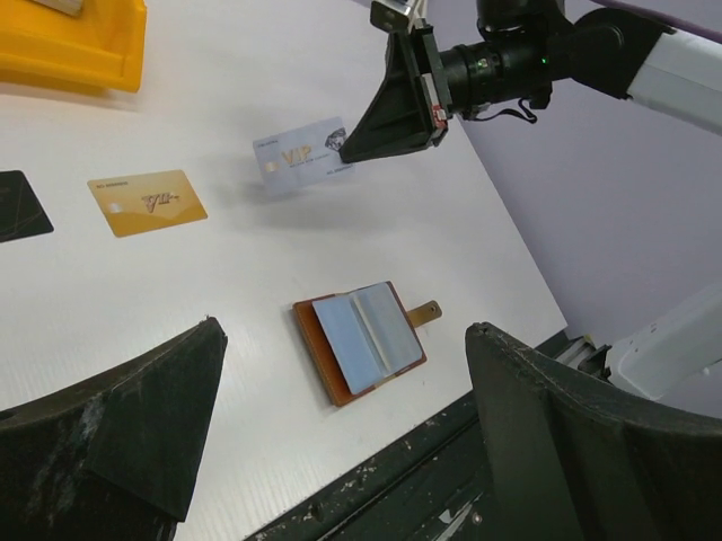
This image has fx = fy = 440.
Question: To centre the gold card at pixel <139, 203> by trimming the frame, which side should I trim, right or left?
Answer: right

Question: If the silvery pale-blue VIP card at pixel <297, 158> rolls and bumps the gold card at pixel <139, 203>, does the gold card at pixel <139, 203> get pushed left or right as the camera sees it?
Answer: left

